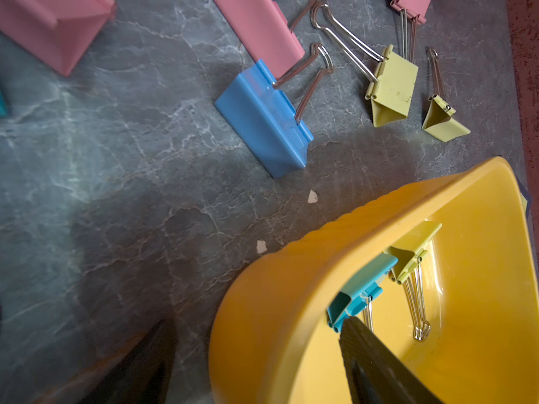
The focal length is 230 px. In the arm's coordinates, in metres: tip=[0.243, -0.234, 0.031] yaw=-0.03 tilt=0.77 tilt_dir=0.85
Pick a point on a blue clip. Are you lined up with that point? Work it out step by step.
Blue clip: at (255, 107)
Where the gripper would land if lowered vertically: (234, 310)
Gap right in the image ≈ -0.002 m
Gap up in the image ≈ 0.090 m
Image right, in the arm's axes = (cos(yaw), sin(yaw)) = (cos(-0.03), sin(-0.03)) = (1.000, -0.030)
Image up, in the arm's axes = (-sin(yaw), cos(yaw)) = (0.030, 1.000)
Move = gap right × image right + gap up × image up = -0.002 × (1.000, -0.030) + 0.090 × (0.030, 1.000) = (0.001, 0.090) m
Goal = tip + move = (0.243, -0.234) + (0.001, 0.090) = (0.244, -0.144) m
Distance to move = √(0.001² + 0.090²) = 0.090 m
Lined up (within 0.02 m)? 0.090 ≥ 0.02, so no
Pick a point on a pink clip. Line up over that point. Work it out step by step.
Pink clip: at (55, 28)
Where the gripper would land if lowered vertically: (234, 310)
Gap right in the image ≈ -0.071 m
Gap up in the image ≈ 0.095 m
Image right, in the arm's axes = (cos(yaw), sin(yaw)) = (cos(-0.03), sin(-0.03)) = (1.000, -0.030)
Image up, in the arm's axes = (-sin(yaw), cos(yaw)) = (0.030, 1.000)
Move = gap right × image right + gap up × image up = -0.071 × (1.000, -0.030) + 0.095 × (0.030, 1.000) = (-0.068, 0.097) m
Goal = tip + move = (0.243, -0.234) + (-0.068, 0.097) = (0.175, -0.137) m
Distance to move = √((-0.068)² + 0.097²) = 0.118 m
Lined up before moving (within 0.02 m)? 0.118 ≥ 0.02, so no
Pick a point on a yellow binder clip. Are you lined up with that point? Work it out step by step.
Yellow binder clip: at (441, 125)
Where the gripper would land if lowered vertically: (234, 310)
Gap right in the image ≈ 0.227 m
Gap up in the image ≈ 0.134 m
Image right, in the arm's axes = (cos(yaw), sin(yaw)) = (cos(-0.03), sin(-0.03)) = (1.000, -0.030)
Image up, in the arm's axes = (-sin(yaw), cos(yaw)) = (0.030, 1.000)
Move = gap right × image right + gap up × image up = 0.227 × (1.000, -0.030) + 0.134 × (0.030, 1.000) = (0.231, 0.127) m
Goal = tip + move = (0.243, -0.234) + (0.231, 0.127) = (0.474, -0.107) m
Distance to move = √(0.231² + 0.127²) = 0.264 m
Lined up (within 0.02 m)? 0.264 ≥ 0.02, so no
